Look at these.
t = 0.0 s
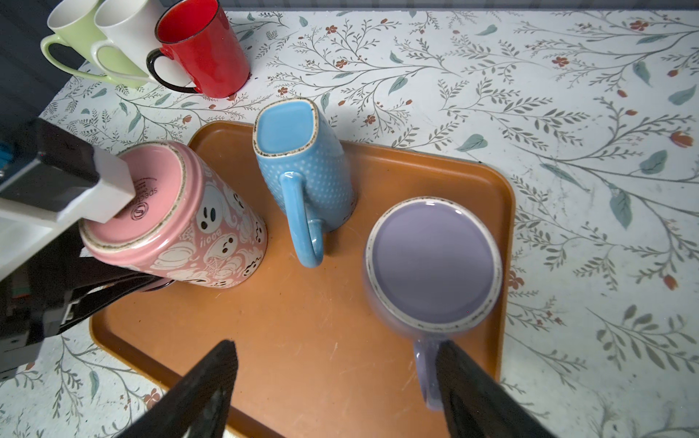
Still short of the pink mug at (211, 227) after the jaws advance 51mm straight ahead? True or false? true
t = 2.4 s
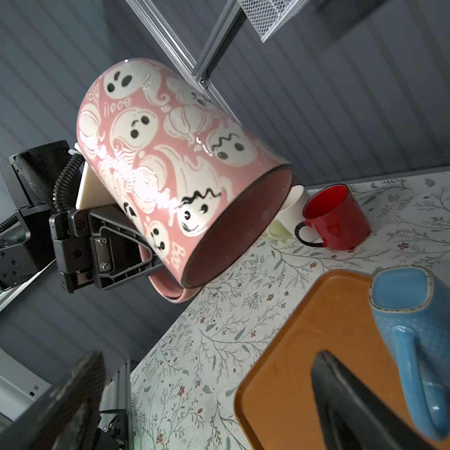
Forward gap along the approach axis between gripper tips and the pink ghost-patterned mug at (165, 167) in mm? The pink ghost-patterned mug at (165, 167): 57mm.
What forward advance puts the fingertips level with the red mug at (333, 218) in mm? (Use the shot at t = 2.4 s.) Estimated 322mm.
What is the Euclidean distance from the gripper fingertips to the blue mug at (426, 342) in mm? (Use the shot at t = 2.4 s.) 215mm from the fingertips.
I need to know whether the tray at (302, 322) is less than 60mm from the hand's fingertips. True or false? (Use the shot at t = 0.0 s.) false
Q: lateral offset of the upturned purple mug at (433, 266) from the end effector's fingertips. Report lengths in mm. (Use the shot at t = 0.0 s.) It's 58mm right.
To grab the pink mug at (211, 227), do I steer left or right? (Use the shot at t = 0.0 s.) Easy: left.
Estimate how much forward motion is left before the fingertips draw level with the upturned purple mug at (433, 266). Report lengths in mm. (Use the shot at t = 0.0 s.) About 51mm.
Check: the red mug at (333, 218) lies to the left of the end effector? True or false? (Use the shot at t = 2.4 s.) false
